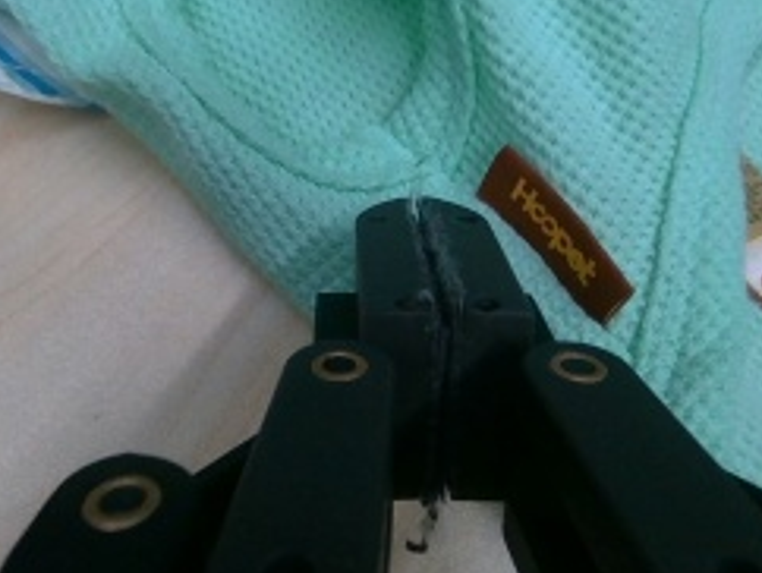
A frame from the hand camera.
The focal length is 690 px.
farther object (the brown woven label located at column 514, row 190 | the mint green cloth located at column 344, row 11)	the mint green cloth
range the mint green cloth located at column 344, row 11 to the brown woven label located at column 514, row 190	49 millimeters
